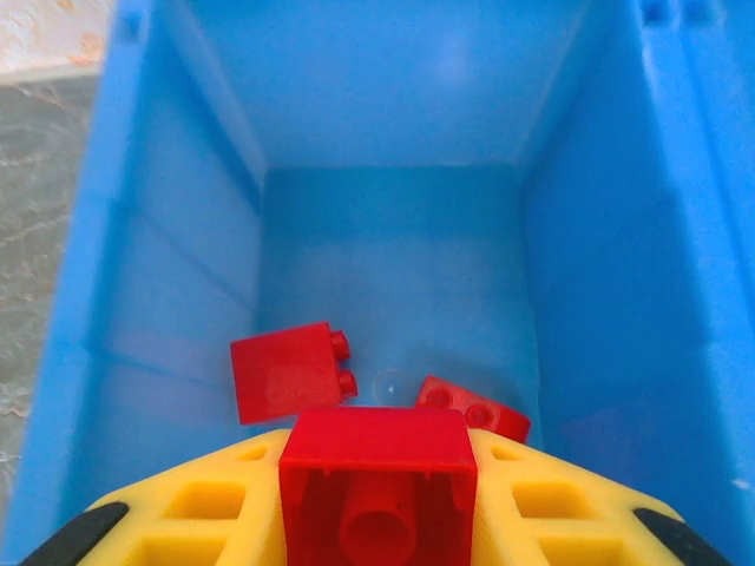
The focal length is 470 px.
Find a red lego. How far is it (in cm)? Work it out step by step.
Pixel: (379, 482)
Endpoints: (280, 486), (476, 486)
Apparent size = 476 - 280 = 196 px
True size: about 2.8 cm
Depth = focal length * true size / apparent size = 470 * 2.8 / 196 = 6.7 cm
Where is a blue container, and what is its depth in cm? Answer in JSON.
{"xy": [499, 188], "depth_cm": 22.6}
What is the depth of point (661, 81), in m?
0.11
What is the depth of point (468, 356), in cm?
20.3
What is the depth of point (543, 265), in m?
0.19
